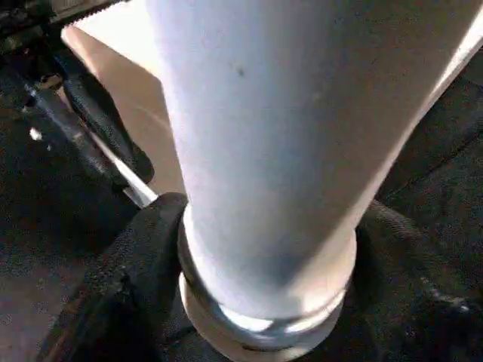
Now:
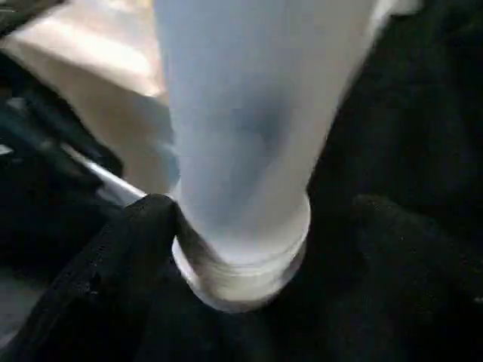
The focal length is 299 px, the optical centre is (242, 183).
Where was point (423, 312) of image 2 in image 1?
on the gripper
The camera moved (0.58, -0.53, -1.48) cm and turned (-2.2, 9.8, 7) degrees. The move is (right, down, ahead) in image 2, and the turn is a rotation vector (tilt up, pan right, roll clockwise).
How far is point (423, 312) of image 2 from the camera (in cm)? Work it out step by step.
Match in image 1: it moves with the camera, so can't triangulate
Estimated depth ~ 6.5 cm
